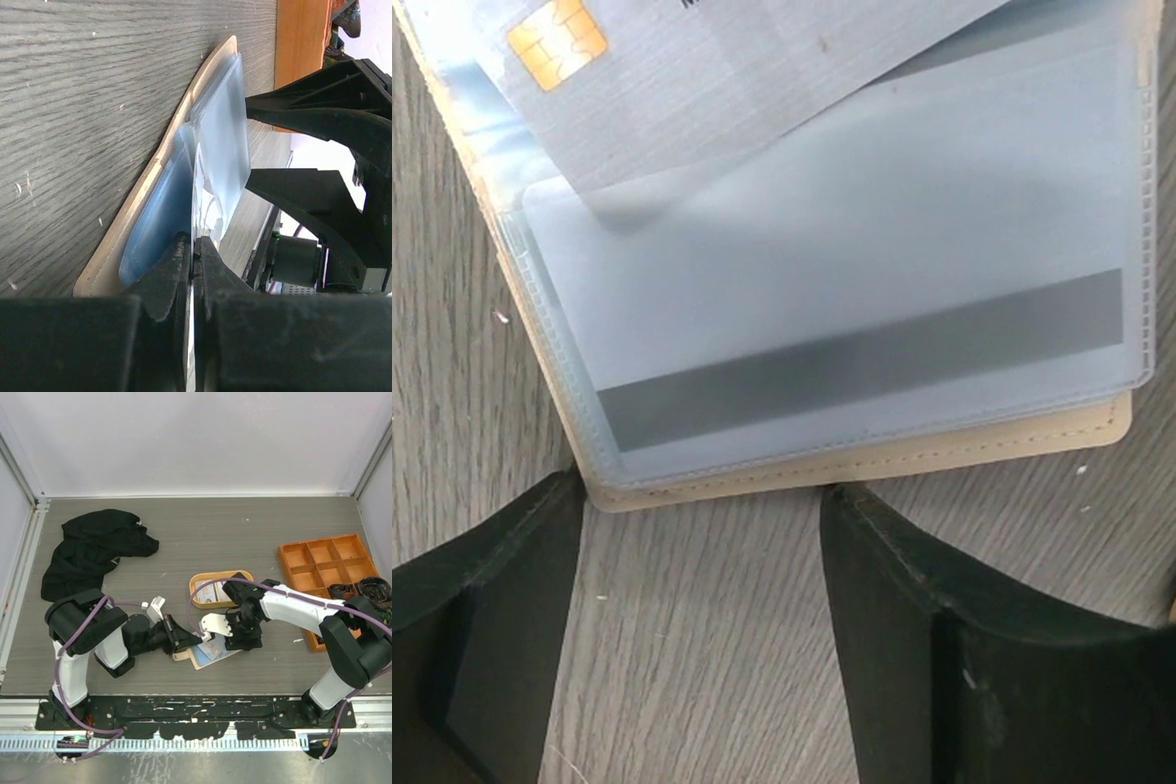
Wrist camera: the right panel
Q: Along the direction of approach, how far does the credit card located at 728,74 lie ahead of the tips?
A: ~12 mm
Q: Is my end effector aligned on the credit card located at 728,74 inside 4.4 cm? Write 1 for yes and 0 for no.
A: 0
